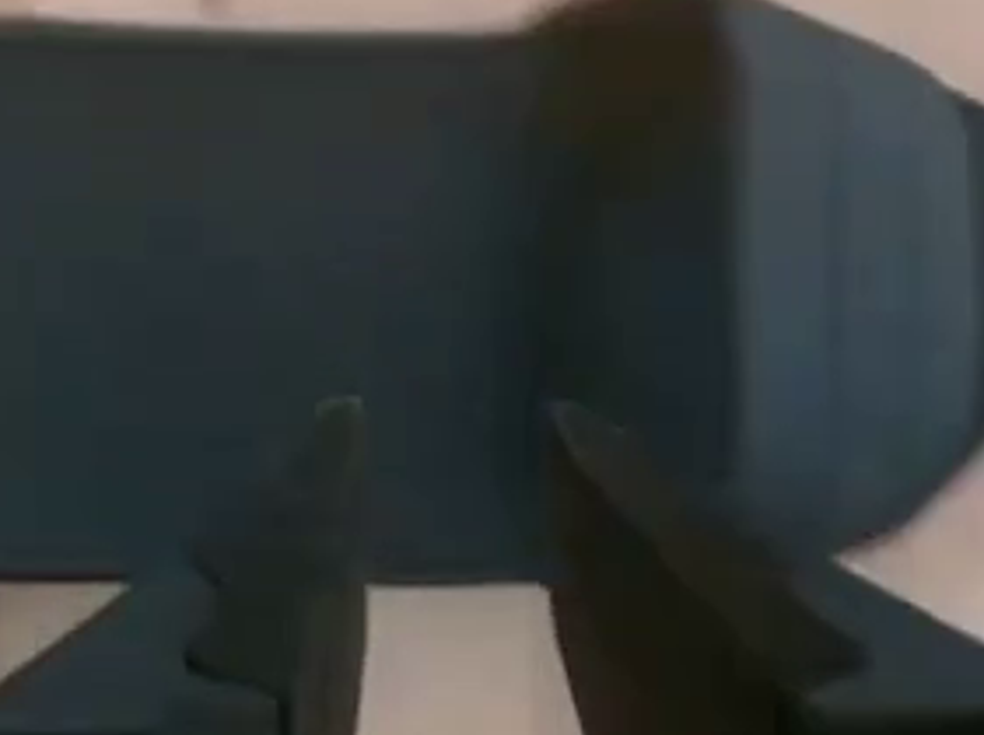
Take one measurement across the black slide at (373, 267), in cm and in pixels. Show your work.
Real span ≈ 8.0 cm
Endpoints: (358, 36), (394, 577)
Span in the image = √((394 − 358)² + (577 − 36)²) = 542 px
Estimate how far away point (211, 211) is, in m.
0.157
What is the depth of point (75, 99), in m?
0.152
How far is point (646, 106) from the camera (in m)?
0.162
